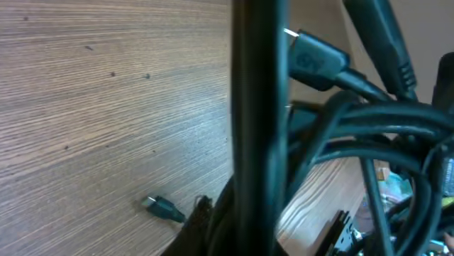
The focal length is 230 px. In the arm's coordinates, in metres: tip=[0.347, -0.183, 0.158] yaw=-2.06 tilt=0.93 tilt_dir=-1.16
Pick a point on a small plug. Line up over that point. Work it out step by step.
Small plug: pixel (161, 208)
Going straight down, the gripper lands at: (112, 191)
Offset right in the image ≈ 0.053 m
Offset up in the image ≈ -0.019 m
Image right, in the arm's axes = (cos(yaw), sin(yaw)) = (cos(-2.06), sin(-2.06)) = (-0.470, -0.883)
Image up, in the arm's axes = (-sin(yaw), cos(yaw)) = (0.883, -0.470)
Move = offset right × image right + offset up × image up = 0.053 × (-0.470, -0.883) + (-0.019) × (0.883, -0.470) = (-0.042, -0.038) m
Target = tip + move = (0.347, -0.183) + (-0.042, -0.038) = (0.305, -0.221) m
Distance to move = √((-0.042)² + (-0.038)²) = 0.057 m
Lined up to begin with (within 0.02 m)? 0.057 ≥ 0.02, so no
